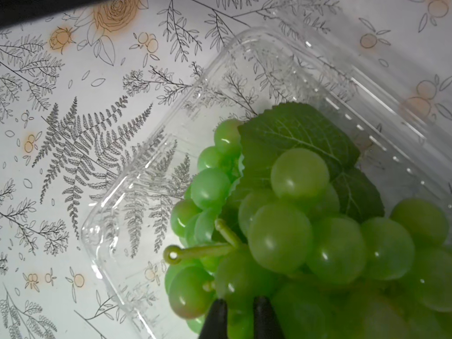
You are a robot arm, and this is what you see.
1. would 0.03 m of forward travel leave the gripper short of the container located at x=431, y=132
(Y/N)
Y.
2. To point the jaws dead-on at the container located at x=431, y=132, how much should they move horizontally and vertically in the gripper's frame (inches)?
Right 4 in, up 1 in.
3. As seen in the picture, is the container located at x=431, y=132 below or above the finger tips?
Above.
